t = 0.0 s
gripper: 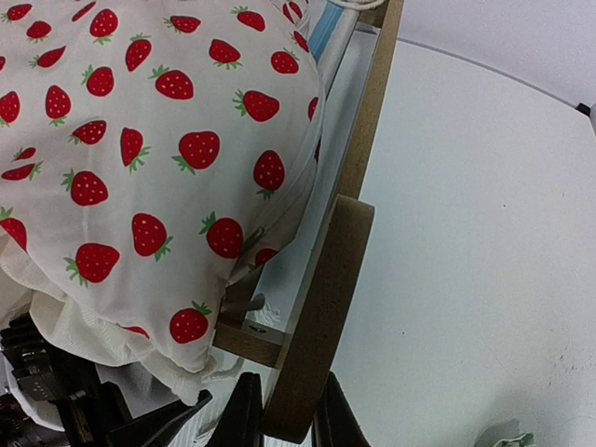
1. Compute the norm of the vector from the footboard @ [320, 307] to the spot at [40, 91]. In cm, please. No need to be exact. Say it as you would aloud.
seventeen centimetres
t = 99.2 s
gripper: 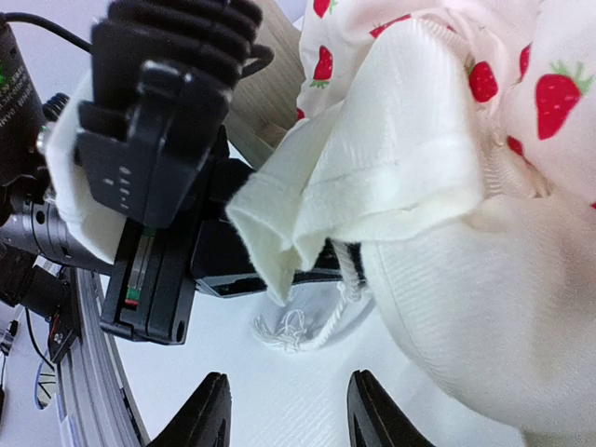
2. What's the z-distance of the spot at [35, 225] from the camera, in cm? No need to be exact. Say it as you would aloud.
twelve centimetres
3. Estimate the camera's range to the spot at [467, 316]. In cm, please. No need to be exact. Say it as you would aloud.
five centimetres
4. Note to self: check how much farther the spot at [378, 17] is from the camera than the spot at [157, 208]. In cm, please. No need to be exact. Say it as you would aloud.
three centimetres
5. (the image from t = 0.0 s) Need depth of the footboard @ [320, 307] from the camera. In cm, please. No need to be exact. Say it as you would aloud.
eight centimetres
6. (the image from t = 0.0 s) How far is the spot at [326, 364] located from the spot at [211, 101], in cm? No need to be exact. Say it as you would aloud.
twelve centimetres
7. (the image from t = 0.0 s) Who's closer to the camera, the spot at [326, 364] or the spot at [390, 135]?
the spot at [326, 364]
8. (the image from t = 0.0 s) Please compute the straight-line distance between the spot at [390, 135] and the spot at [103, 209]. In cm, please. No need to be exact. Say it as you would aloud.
thirty centimetres
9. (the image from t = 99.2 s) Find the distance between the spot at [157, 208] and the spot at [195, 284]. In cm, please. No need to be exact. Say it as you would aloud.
five centimetres
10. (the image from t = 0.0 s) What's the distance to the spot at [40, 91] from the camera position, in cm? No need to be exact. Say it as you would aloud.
twelve centimetres
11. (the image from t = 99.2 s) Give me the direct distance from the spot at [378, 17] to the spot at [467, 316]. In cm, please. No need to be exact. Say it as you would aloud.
ten centimetres
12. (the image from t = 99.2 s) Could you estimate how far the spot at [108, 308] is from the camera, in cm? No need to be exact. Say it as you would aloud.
ten centimetres
